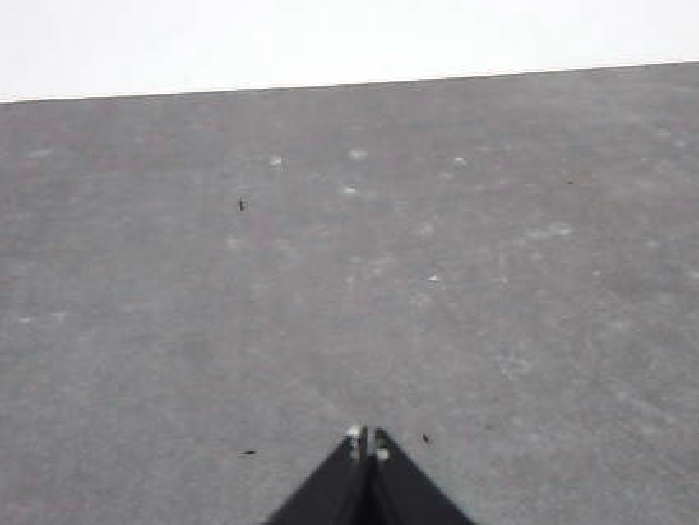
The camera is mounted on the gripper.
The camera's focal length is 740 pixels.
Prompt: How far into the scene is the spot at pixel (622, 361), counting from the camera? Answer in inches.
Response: 13.8

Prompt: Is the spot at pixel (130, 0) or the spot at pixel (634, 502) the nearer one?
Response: spot at pixel (634, 502)

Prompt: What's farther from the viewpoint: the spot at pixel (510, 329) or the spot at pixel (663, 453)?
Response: spot at pixel (510, 329)

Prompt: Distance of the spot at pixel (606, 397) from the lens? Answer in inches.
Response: 12.9

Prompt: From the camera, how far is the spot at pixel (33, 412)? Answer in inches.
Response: 12.9

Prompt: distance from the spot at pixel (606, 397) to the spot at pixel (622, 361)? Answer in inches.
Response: 1.2

